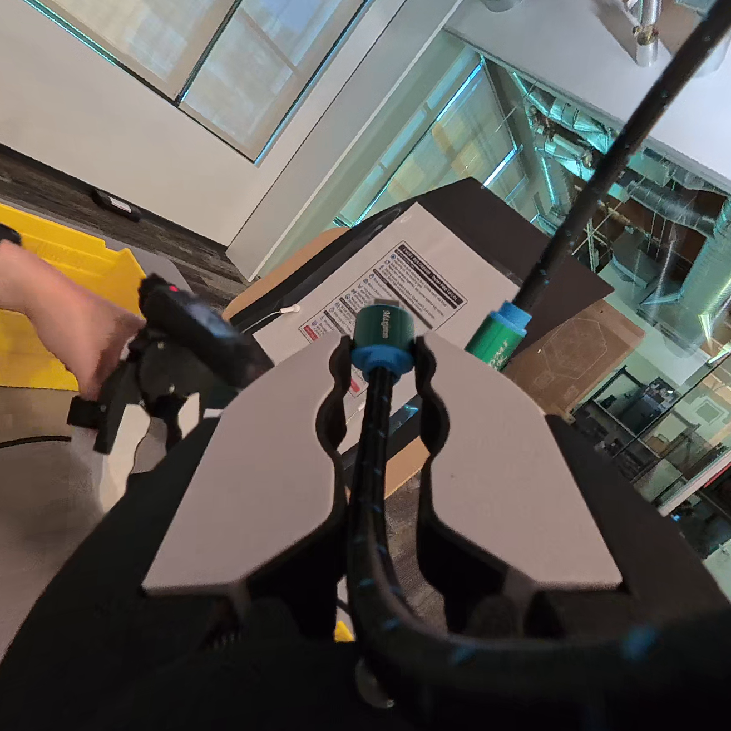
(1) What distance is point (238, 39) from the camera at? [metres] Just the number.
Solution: 2.89
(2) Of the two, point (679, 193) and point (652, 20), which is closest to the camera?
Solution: point (652, 20)
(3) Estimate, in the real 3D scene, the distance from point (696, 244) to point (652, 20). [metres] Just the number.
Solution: 2.93
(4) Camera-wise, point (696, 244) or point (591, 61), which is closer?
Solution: point (591, 61)
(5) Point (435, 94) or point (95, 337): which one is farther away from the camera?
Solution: point (435, 94)
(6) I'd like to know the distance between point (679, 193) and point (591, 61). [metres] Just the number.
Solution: 1.78
